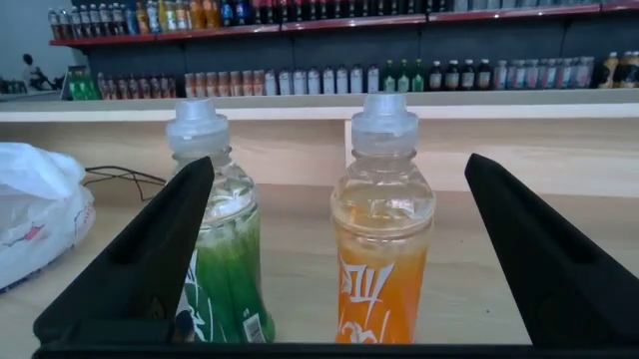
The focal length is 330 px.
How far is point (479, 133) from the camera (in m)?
0.54
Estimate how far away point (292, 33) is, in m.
1.92
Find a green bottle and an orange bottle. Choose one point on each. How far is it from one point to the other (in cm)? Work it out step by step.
Green bottle: pixel (215, 248), depth: about 21.9 cm
Orange bottle: pixel (382, 239), depth: about 18.1 cm
Difference across the image: about 10.6 cm
Depth difference = 21.9 - 18.1 = 3.8 cm
Total distance = sqrt(difference across the image^2 + depth difference^2) = sqrt(10.6^2 + 3.8^2) = 11.3 cm
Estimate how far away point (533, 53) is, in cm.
171.3
